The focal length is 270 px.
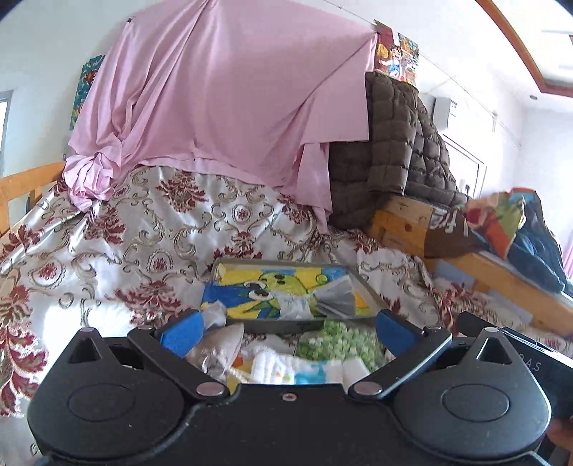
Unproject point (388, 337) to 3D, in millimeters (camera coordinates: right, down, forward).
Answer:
(47, 43, 117)

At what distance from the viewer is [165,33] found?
0.813 metres

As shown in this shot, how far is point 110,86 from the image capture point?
0.806m

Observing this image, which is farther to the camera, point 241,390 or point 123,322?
point 123,322

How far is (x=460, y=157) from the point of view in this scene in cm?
173.0

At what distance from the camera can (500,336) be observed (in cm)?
7.3

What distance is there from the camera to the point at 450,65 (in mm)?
1412

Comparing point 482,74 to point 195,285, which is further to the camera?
point 482,74

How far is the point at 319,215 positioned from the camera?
942mm

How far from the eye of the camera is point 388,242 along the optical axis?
2.911ft

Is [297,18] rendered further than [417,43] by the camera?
No

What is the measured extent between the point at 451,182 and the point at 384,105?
432 mm

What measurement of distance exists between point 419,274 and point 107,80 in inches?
54.88

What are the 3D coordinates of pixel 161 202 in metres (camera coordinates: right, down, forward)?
(-0.366, -0.129, 0.690)

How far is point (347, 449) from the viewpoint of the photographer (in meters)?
0.042

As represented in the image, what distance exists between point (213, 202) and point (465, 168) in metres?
2.028

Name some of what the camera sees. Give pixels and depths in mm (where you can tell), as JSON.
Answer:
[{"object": "white folded cloth", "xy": [279, 369], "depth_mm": 297}, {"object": "floral bedspread", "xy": [143, 244], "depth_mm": 578}, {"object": "pink sheet", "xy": [222, 100], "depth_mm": 1010}, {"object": "shallow grey tray", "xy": [297, 324], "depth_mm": 455}, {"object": "brown quilted jacket", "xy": [394, 143], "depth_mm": 820}, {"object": "crumpled clear bag", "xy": [322, 303]}]

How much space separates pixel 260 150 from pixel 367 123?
1.597 ft
